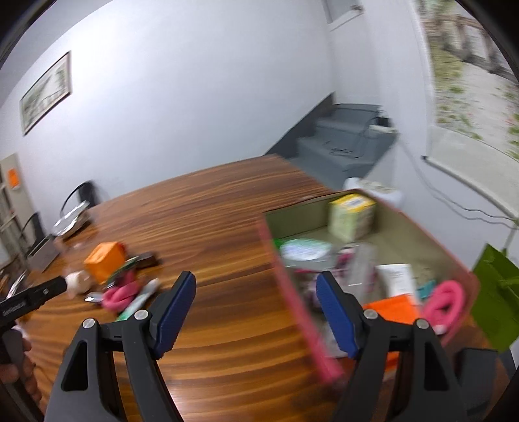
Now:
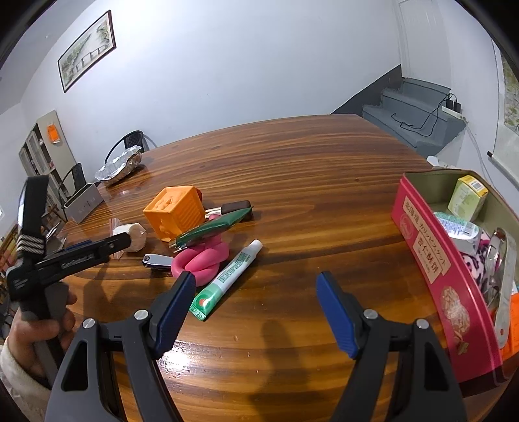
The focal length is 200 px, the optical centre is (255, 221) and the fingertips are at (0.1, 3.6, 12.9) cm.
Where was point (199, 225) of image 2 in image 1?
[114, 271]
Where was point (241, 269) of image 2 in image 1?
[143, 299]
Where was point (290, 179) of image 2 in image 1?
[191, 229]
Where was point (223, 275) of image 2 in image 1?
[132, 304]
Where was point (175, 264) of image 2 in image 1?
[105, 298]
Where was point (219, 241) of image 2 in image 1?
[130, 281]
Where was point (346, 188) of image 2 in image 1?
[231, 231]
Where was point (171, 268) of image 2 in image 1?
[103, 302]
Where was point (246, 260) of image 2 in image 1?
[148, 292]
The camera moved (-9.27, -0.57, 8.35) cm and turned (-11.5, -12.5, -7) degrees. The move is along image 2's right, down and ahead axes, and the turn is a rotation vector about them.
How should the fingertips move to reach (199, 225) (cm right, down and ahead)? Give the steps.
Same point in image 1: (114, 271)
Lens distortion: too large to triangulate
Estimated depth ≈ 18.2 cm
Right of the camera = (x − centre x) × depth ÷ focal length = (199 − 255) × 18.2 ÷ 200 = -5.1 cm
Down from the camera = (y − centre y) × depth ÷ focal length = (225 − 221) × 18.2 ÷ 200 = 0.4 cm
From the fingertips = (right, down, depth) − fingertips = (-5.1, 0.4, 18.2) − (0.1, 3.6, 12.9) = (-5.2, -3.2, 5.3) cm
Between the fingers? no
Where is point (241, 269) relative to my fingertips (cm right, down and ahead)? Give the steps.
Same point in image 1: (143, 299)
Lens distortion: too large to triangulate
Estimated depth ≈ 18.3 cm
Right of the camera = (x − centre x) × depth ÷ focal length = (241 − 255) × 18.3 ÷ 200 = -1.3 cm
Down from the camera = (y − centre y) × depth ÷ focal length = (269 − 221) × 18.3 ÷ 200 = 4.4 cm
From the fingertips = (right, down, depth) − fingertips = (-1.3, 4.4, 18.3) − (0.1, 3.6, 12.9) = (-1.4, 0.8, 5.4) cm
Between the fingers? no
